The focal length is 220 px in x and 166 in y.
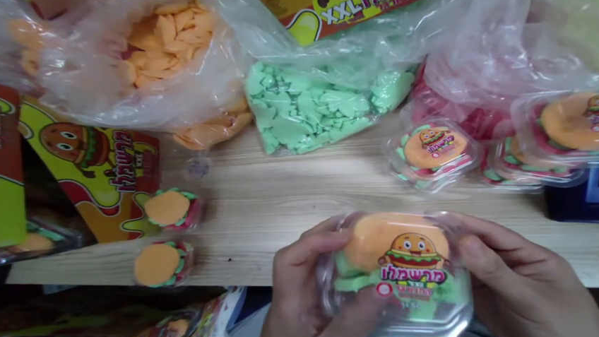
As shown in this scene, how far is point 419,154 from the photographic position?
0.204 metres

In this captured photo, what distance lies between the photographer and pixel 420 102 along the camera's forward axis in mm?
268

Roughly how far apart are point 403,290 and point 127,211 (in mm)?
380

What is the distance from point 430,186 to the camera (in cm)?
24.9

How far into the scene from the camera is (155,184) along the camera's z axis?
40.5 cm

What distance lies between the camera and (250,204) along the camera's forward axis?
1.148ft

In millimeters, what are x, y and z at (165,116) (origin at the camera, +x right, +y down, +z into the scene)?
(-151, -80, 300)

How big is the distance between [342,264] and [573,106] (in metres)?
0.220

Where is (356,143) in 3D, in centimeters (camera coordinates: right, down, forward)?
(8.4, -4.8, 31.7)

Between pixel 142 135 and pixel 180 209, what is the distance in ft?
0.644

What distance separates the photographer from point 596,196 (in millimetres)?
167

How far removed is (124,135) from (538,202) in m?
0.583

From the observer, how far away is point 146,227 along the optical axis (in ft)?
1.202

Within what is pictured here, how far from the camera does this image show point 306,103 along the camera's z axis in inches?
11.93

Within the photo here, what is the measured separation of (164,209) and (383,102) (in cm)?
34.8

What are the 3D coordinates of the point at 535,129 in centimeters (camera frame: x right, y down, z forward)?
(18.9, -4.3, 14.4)

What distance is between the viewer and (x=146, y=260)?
0.330 metres

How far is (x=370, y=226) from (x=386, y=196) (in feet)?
0.594
